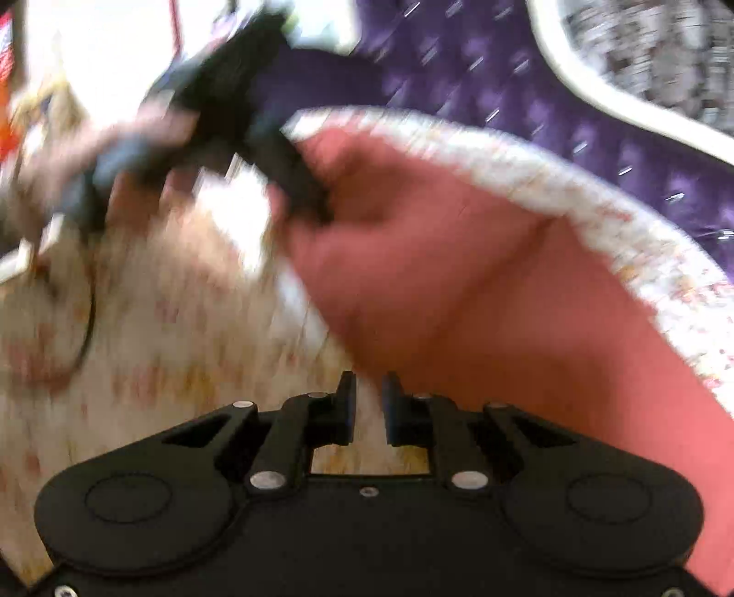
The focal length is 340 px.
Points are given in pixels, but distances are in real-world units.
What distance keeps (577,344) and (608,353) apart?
2.7cm

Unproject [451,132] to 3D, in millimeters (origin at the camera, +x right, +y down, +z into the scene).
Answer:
(162, -336, 616)

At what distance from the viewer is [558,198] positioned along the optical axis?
399 millimetres

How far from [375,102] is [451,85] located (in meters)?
0.178

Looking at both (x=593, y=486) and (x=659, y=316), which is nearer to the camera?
(x=593, y=486)

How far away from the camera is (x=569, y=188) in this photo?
1.417ft

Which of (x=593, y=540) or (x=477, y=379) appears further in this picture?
(x=477, y=379)

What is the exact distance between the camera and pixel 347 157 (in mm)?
375

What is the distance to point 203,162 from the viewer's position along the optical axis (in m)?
0.181

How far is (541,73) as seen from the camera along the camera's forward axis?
0.500 m

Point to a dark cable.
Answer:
[90, 323]

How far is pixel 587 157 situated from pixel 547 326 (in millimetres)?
470

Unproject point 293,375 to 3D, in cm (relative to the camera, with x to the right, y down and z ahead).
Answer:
(-4.8, 4.7, 20.8)

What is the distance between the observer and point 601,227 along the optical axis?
1.144 feet

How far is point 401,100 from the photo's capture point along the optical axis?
27.27 inches

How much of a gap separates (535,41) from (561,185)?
354 millimetres

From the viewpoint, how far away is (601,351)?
0.195m

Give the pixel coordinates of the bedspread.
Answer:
[160,321]

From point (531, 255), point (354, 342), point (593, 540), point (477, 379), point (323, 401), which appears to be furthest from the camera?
point (531, 255)
